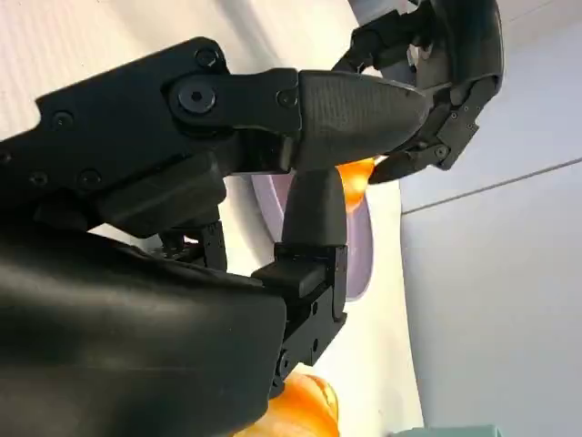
1. What's the distance to point (471, 55) from the camera position?
198 millimetres.
2. What's the camera depth reading for point (469, 18)?
194 millimetres.
3. Please tell me the depth of point (486, 55) as seen from the camera.
196 millimetres.
4. Point (453, 120): less than 400 millimetres from camera? (Y/N)
Y.
5. need distance point (471, 55) to point (469, 18)
20 millimetres.
6. Based on this photo, what's the distance between point (486, 55) and point (453, 120)?
38 millimetres.
